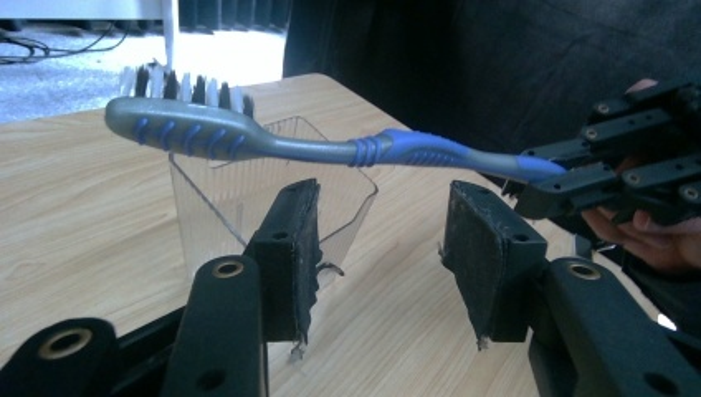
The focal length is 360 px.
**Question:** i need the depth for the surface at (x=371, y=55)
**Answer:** 149.7 cm, roughly.

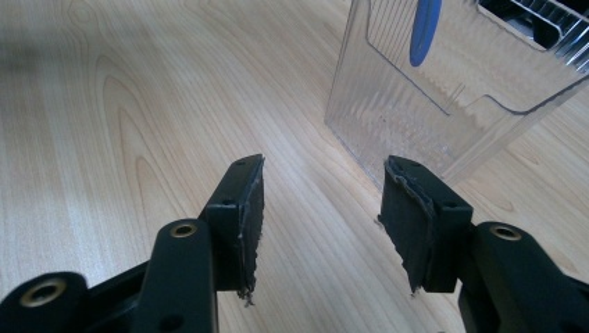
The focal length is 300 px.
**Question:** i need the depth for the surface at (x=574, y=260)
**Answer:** 20.8 cm, roughly.

